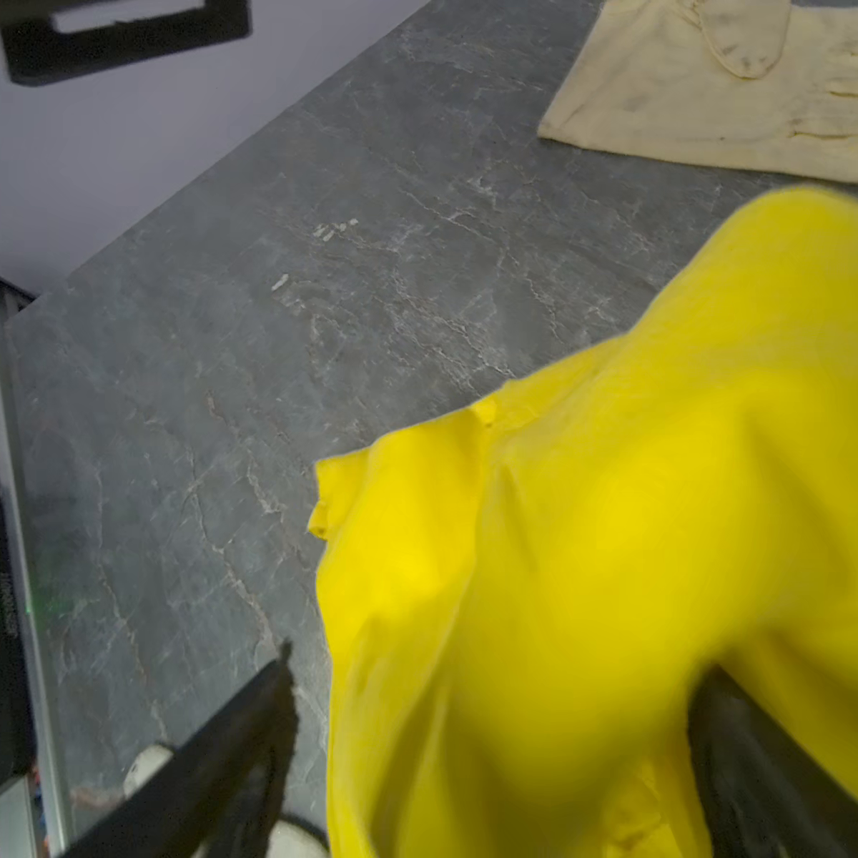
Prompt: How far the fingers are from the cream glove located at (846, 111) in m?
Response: About 0.345 m.

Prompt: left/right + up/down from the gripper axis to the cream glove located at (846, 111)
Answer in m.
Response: 0.204 m right, 0.113 m up.

